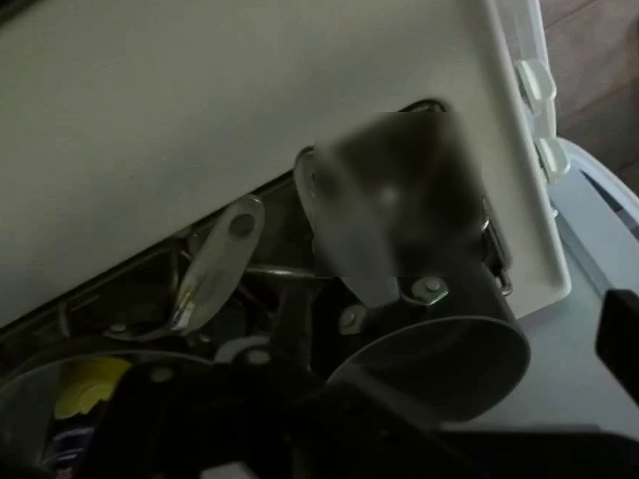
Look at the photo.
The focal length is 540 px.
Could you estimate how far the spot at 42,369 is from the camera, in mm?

369 millimetres

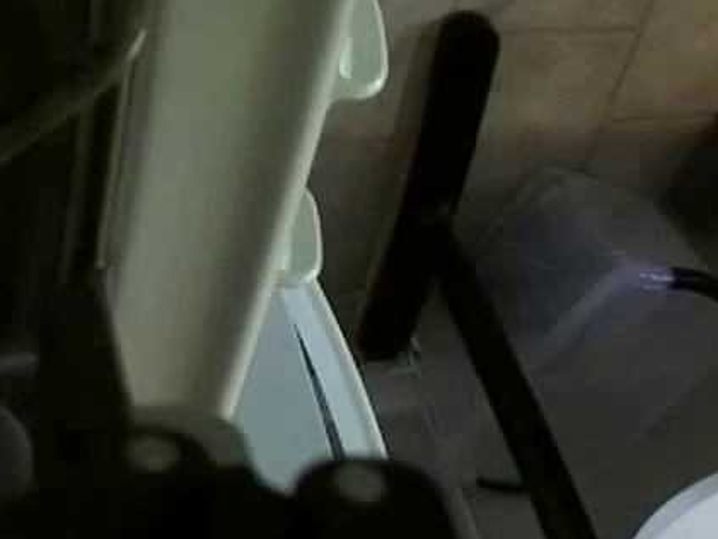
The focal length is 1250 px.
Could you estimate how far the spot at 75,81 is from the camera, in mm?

282 millimetres

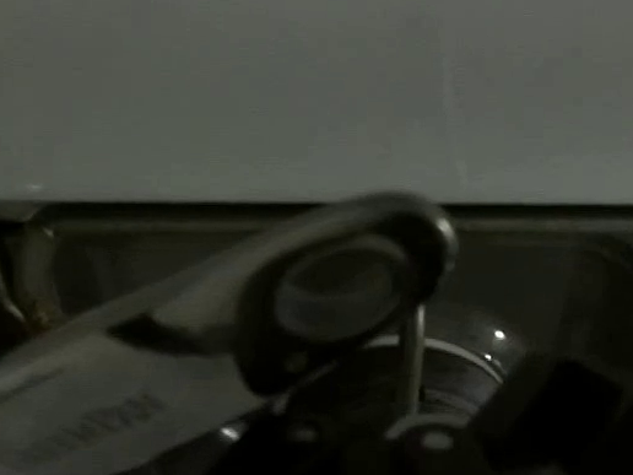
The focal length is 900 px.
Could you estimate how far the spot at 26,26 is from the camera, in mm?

215 millimetres

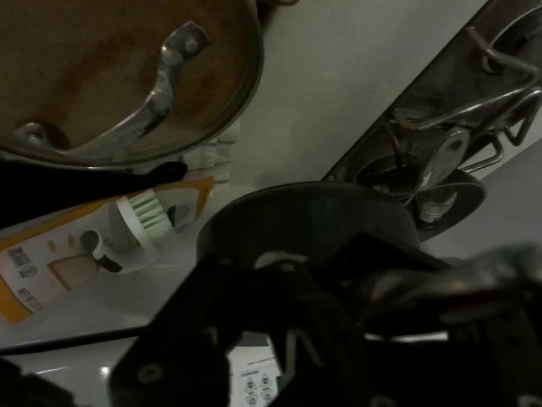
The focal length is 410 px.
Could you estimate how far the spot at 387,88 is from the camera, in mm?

383 millimetres

